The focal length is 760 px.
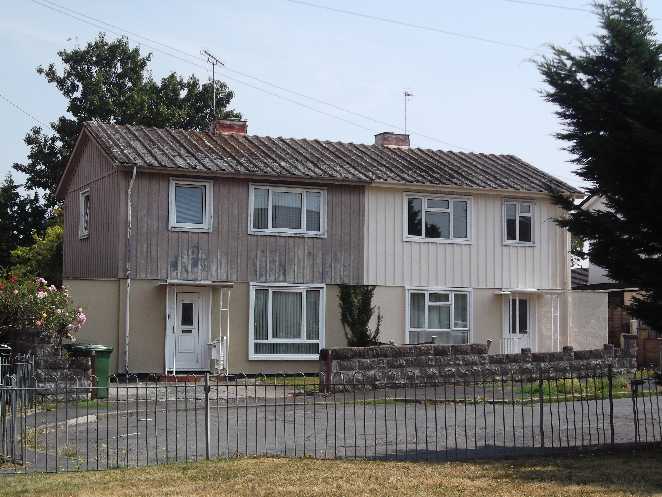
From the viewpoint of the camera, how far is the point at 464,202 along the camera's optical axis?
2159cm

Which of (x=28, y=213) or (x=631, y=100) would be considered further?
(x=28, y=213)

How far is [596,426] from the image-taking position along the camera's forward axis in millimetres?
12023

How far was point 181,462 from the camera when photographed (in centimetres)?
890

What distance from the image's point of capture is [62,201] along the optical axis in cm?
3547

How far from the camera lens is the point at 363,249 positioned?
67.1 feet

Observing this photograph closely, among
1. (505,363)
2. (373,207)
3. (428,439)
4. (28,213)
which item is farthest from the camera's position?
(28,213)

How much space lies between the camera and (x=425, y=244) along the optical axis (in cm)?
2112

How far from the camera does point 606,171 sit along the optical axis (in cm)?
938

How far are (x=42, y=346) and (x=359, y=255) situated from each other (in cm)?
883

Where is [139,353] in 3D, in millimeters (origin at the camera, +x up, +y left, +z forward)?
(-2518, 4579, 18156)

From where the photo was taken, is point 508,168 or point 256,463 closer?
point 256,463

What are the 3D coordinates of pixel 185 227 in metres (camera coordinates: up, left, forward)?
(0.53, 3.62, 18.84)

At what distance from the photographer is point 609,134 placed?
9.59m

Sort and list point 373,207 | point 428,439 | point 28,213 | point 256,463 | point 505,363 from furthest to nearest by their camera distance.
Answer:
point 28,213
point 373,207
point 505,363
point 428,439
point 256,463

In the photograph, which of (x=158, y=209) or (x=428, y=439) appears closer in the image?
(x=428, y=439)

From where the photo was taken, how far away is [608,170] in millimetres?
9336

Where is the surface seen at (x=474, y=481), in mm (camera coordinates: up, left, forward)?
(-2455, -1515, 8008)

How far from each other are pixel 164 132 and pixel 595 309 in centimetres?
1388

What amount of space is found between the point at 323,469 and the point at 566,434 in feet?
14.8

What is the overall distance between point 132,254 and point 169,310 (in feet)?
5.39

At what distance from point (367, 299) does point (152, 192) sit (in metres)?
6.23

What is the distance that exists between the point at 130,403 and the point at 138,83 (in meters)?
26.1
